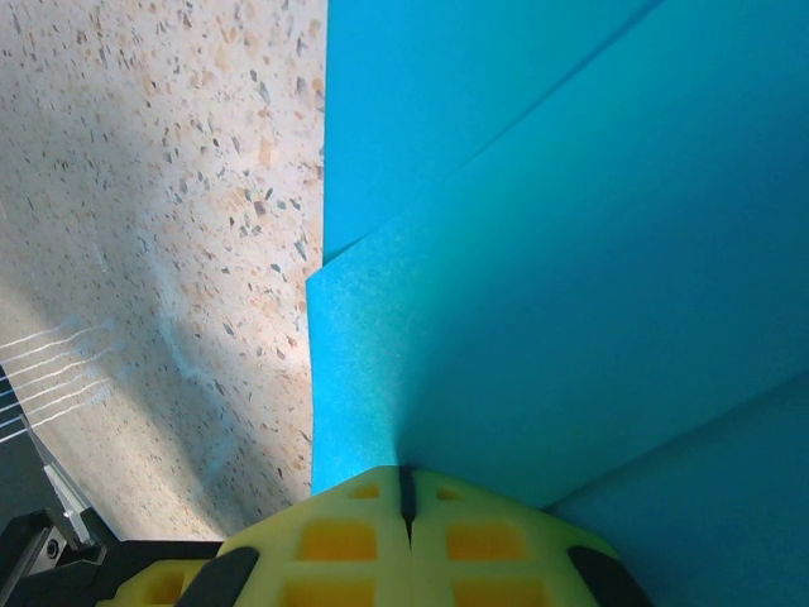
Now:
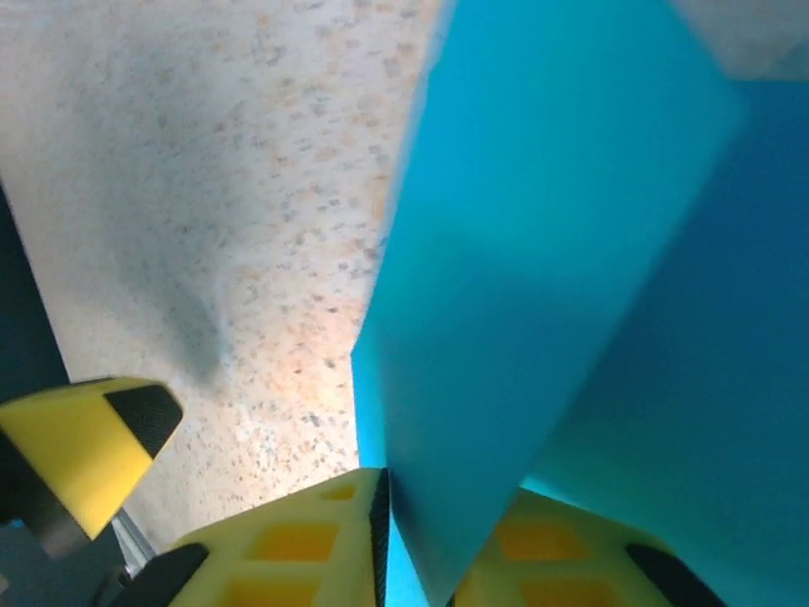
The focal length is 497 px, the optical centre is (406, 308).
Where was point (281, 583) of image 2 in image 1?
on the gripper
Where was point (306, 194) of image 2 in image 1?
[184, 129]
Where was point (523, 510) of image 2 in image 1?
on the gripper
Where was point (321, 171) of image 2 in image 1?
[198, 101]
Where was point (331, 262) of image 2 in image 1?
[219, 215]
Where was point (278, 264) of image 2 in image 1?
[165, 213]
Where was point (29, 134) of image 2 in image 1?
out of view
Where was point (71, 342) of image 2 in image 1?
out of view
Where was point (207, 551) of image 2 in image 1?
on the gripper
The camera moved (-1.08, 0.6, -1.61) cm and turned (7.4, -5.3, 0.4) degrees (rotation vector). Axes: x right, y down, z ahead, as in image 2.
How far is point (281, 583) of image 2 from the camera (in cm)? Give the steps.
Same point in image 1: it moves with the camera, so can't triangulate
Depth by eye ≈ 5.8 cm
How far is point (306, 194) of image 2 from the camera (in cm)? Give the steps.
Same point in image 1: (184, 129)
Lens distortion: small
Corrected for the turn = (184, 129) rotated by (-7.4, 5.3, -0.4) degrees = (243, 205)
Parallax in x = 243 − 306 = -63 px
Pixels from centre = 243 − 406 = -163 px
Depth = (focal length × move right − pixels from centre × move ahead) ÷ parallax = (497 × (-1.08) − (-163) × (-1.61)) ÷ (-63) = (-536.76 − 262.43) ÷ (-63) = -799.19 ÷ (-63) = 12.7 cm
